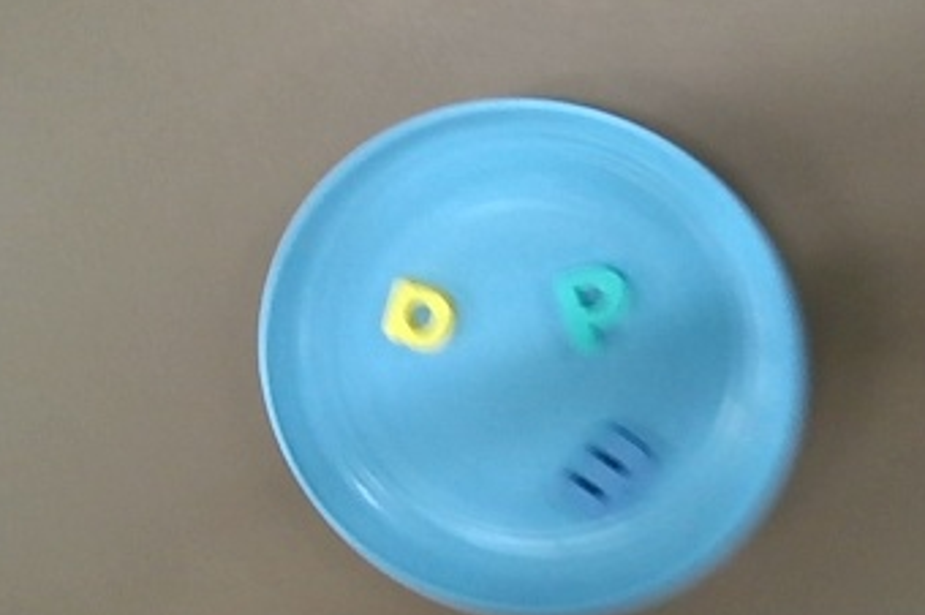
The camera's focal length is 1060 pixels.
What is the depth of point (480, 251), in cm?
38.9
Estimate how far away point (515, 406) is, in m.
0.400
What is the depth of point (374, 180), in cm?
37.8
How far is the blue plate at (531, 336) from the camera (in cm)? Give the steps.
Real span ≈ 19.6 cm
Edge pixels: (262, 360), (806, 360)
Span in pixels = 806 - 262 = 544 px
Distance = focal length * real span / span in pixels = 1060 * 19.6 / 544 = 38.2 cm
